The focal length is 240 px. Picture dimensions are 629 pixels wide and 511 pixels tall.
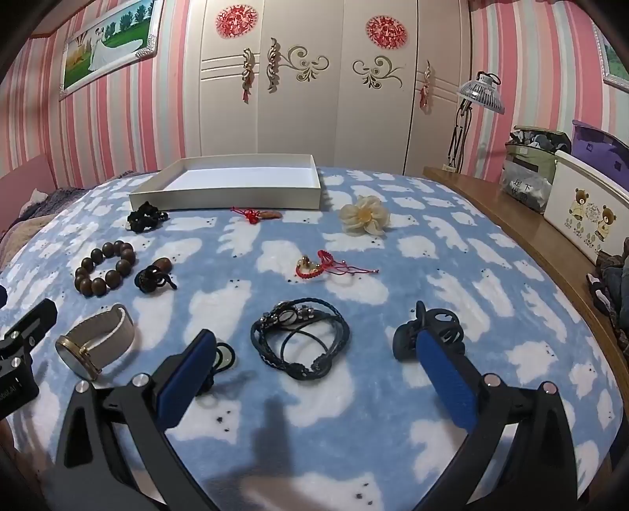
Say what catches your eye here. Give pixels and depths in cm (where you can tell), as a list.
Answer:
- red knot charm [256,214]: 32.2 cm
- pale green pendant [223,355]: 15.3 cm
- wooden ledge [530,235]
- cream fabric flower [363,214]: 30.9 cm
- dark braided cord bracelet [300,337]
- red string bracelet [318,267]

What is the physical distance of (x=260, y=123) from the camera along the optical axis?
3.458 feet

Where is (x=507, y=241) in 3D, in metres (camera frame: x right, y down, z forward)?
(0.343, -0.030, 0.330)

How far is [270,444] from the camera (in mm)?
107

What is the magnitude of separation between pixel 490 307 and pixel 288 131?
117.1cm

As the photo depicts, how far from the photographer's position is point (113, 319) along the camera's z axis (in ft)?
0.489

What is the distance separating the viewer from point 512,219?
0.443 metres

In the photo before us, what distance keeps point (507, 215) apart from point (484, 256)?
32.0 cm

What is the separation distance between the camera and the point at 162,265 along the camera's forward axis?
0.217m

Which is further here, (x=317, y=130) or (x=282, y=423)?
(x=317, y=130)

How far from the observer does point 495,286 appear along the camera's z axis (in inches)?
9.15

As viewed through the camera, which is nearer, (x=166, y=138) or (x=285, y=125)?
(x=285, y=125)

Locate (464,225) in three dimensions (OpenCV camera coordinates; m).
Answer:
(0.258, -0.056, 0.356)

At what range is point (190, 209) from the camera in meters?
0.344

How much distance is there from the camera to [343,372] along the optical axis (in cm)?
15.3

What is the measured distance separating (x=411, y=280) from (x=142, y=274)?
26.9 cm

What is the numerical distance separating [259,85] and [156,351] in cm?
121.3

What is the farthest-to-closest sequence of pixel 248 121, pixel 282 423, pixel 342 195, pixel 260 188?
pixel 248 121
pixel 342 195
pixel 260 188
pixel 282 423
